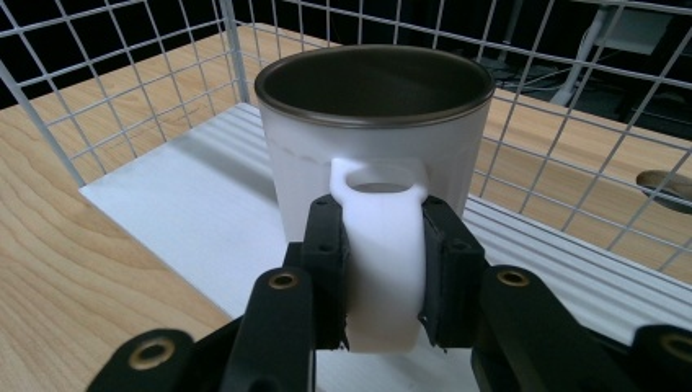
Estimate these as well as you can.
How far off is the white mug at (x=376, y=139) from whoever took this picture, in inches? 3.5 inches
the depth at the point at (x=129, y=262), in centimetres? 21.7 centimetres
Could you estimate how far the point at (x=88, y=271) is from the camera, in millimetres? 212 millimetres
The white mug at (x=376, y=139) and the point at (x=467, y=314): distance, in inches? 1.8 inches
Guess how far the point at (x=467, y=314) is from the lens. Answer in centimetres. 7.2 centimetres
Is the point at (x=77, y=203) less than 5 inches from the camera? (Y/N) N
